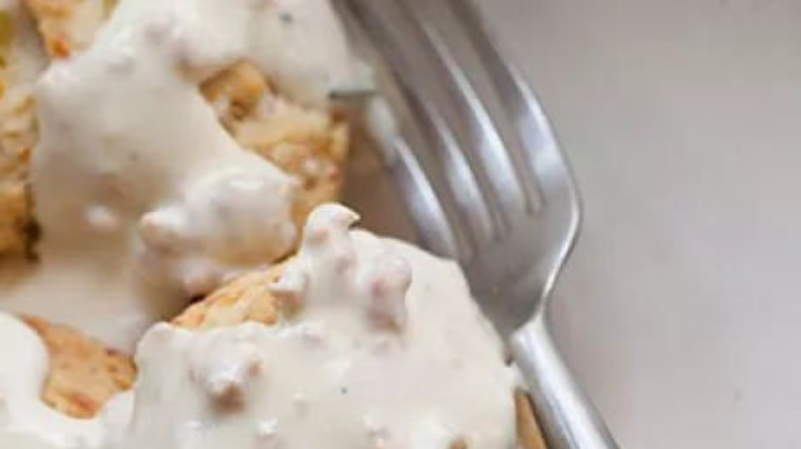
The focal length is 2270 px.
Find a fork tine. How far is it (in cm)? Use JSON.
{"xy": [411, 182], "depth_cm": 43.7}
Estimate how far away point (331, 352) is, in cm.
36.6
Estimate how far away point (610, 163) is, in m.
0.44
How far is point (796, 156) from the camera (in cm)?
41.7
